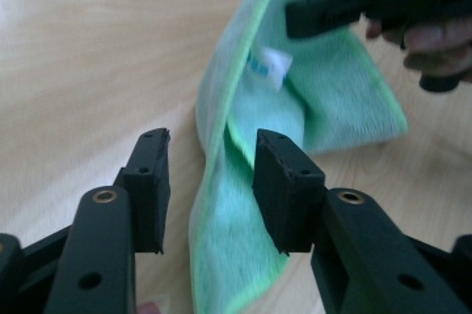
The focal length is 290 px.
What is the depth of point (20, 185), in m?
0.136
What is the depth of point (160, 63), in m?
0.209
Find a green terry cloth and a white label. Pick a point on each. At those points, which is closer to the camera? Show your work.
Green terry cloth: at (332, 107), depth ≈ 19.1 cm
White label: at (270, 62), depth ≈ 16.5 cm
Compare the depths: 16.5 < 19.1
Closer: white label
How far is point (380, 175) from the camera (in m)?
0.232
